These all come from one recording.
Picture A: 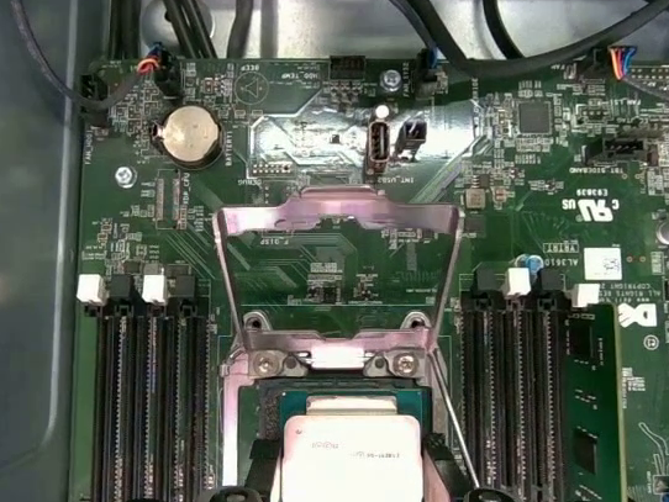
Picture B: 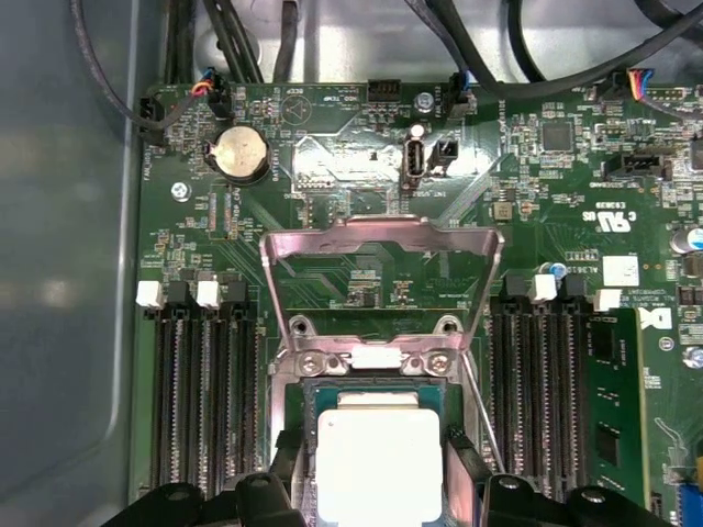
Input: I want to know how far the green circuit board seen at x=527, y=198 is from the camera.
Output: 16.8 cm
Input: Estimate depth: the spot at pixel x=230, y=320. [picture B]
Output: 15.9 cm
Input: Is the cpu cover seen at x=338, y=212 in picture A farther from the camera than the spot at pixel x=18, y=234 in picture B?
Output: yes
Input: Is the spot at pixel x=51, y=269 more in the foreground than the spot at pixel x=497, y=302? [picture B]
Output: yes
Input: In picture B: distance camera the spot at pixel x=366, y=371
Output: 15.6 cm
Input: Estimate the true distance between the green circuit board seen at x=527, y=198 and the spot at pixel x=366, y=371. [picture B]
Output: 9.1 cm
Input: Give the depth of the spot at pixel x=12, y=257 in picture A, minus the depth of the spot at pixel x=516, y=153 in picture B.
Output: -3.2 cm
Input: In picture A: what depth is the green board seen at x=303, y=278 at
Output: 17.0 cm
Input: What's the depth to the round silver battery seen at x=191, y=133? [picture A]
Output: 16.9 cm
